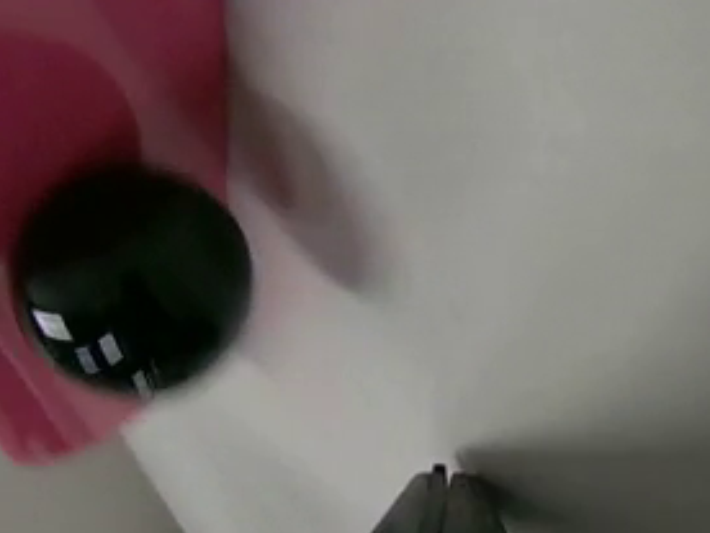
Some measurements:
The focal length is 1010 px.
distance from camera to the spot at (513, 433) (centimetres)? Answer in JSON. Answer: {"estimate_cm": 12.4}
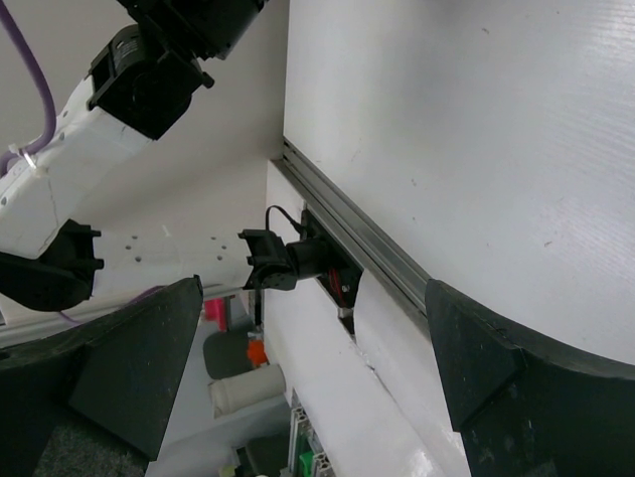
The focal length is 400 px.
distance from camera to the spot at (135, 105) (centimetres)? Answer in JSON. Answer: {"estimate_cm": 31.5}
